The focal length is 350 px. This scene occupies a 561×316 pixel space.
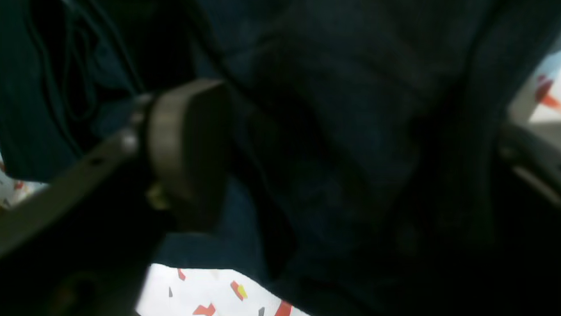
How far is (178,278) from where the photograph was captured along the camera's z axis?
244 mm

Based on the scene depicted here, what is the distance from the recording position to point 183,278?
240 mm

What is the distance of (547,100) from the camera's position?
0.073 m

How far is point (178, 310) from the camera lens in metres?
0.252
